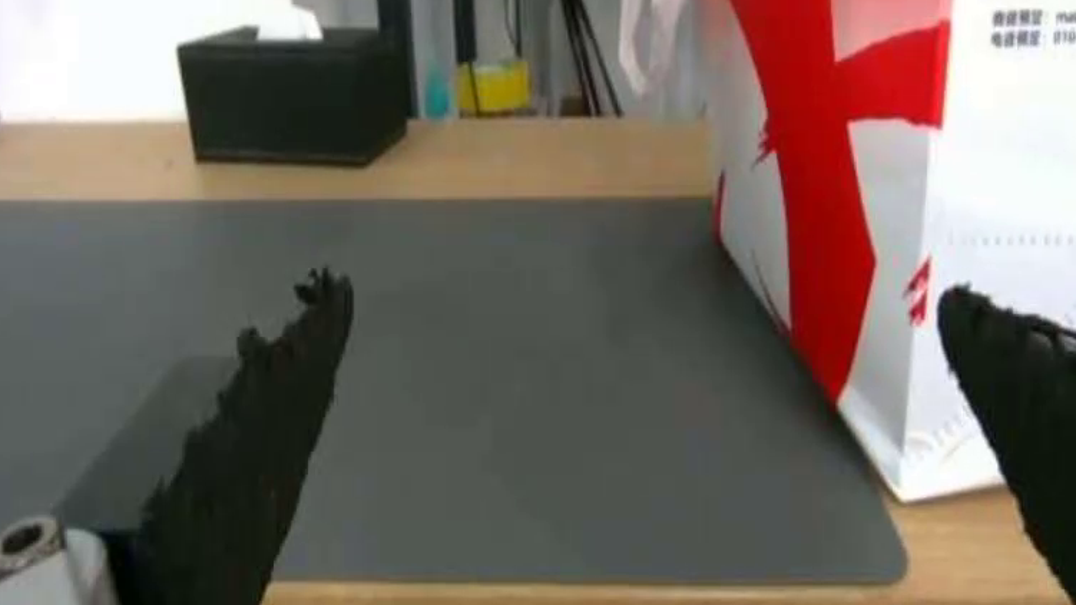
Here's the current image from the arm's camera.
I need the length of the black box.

It's about 232 millimetres long.

